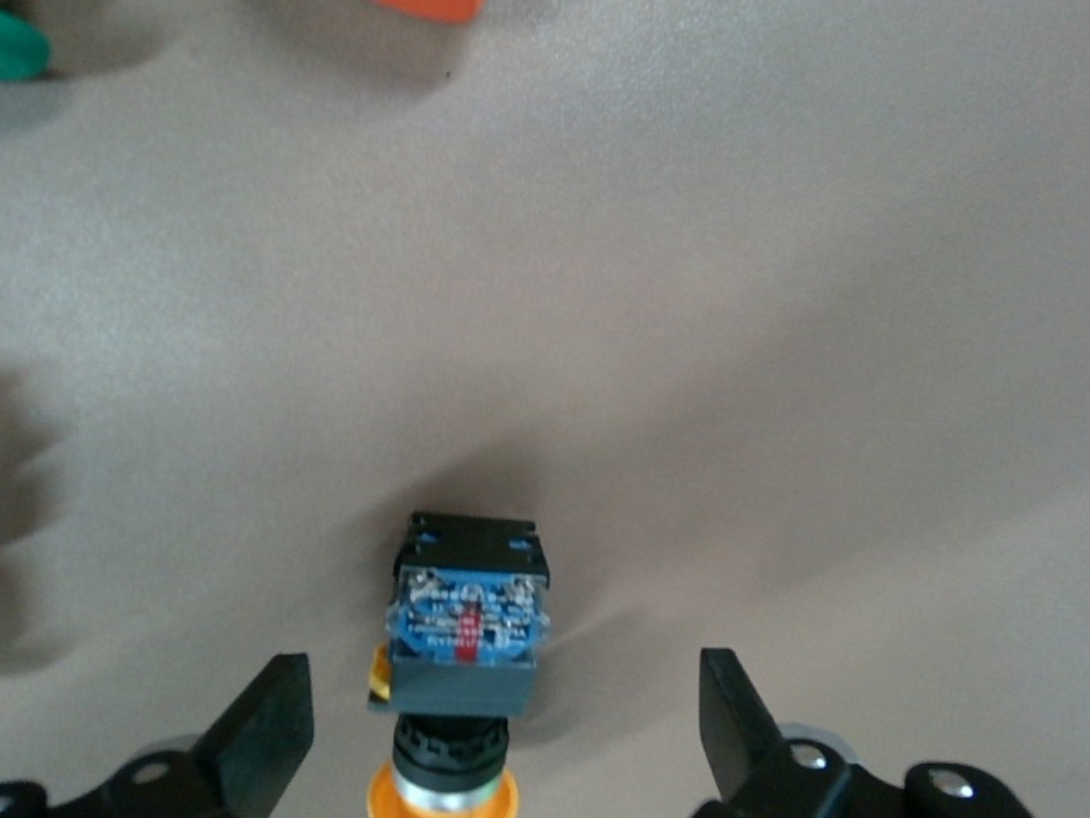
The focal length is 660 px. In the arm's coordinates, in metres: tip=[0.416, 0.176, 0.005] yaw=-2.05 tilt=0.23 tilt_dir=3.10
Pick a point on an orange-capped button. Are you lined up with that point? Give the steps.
Orange-capped button: pixel (462, 614)
Where the gripper would land: (509, 665)
Gap right in the picture: about -0.011 m
Gap up in the picture: about 0.020 m
Picture right, in the arm's axes = (cos(yaw), sin(yaw)) = (cos(-2.05), sin(-2.05)) = (-0.461, -0.887)
Picture up, in the arm's axes = (-sin(yaw), cos(yaw)) = (0.887, -0.461)
Move = gap right * picture right + gap up * picture up = -0.011 * (-0.461, -0.887) + 0.020 * (0.887, -0.461) = (0.023, 0.001) m
Target = tip + move = (0.416, 0.176) + (0.023, 0.001) = (0.439, 0.177) m
Length of the move = sqrt(0.023^2 + 0.001^2) = 0.023 m
Lined up (within 0.02 m)? 0.023 >= 0.02, so no
